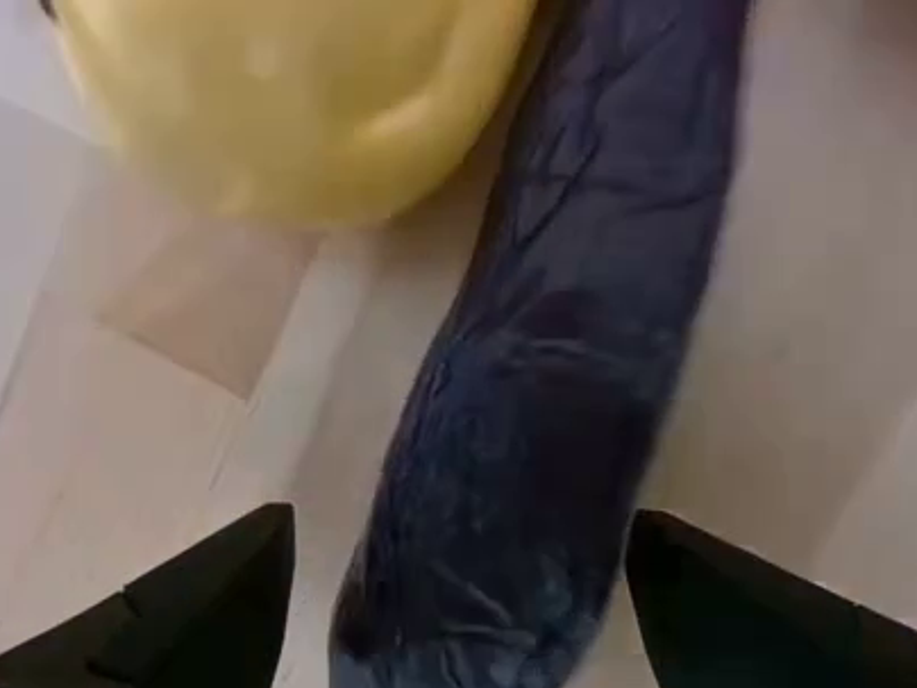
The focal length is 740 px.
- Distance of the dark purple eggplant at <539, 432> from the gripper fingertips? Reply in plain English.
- I'd put it at 0.9 inches.
